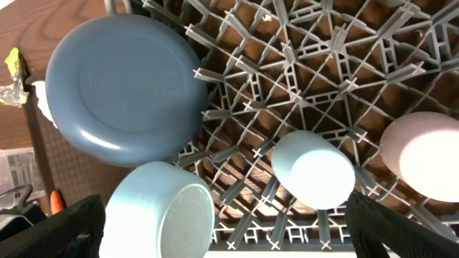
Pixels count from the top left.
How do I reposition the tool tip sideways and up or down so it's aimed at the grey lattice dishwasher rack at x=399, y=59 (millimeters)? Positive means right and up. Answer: +203, +31
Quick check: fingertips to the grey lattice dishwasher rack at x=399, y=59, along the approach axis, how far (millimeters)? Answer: 213
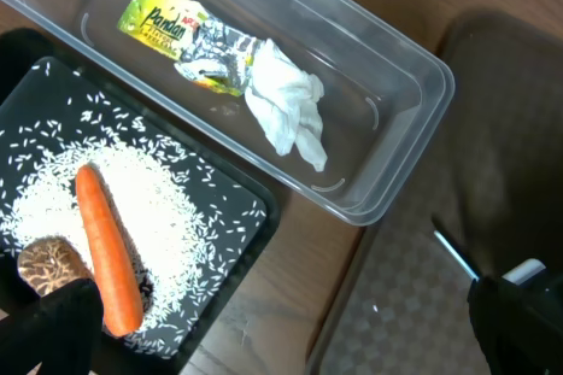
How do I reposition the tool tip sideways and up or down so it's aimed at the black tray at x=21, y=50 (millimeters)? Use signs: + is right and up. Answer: -238, +7
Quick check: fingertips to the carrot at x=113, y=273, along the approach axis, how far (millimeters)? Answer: 168
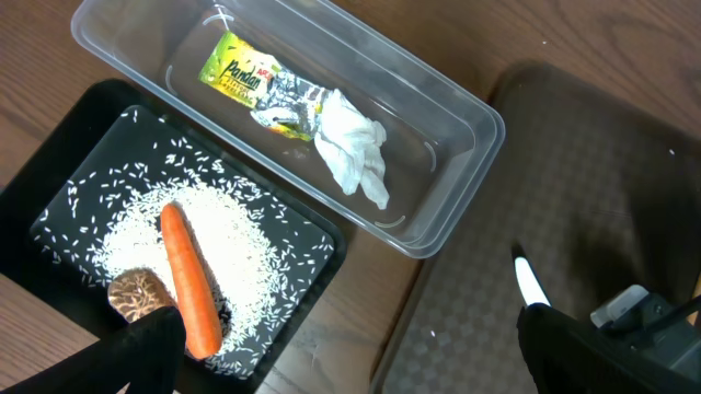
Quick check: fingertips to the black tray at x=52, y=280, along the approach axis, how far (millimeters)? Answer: 186
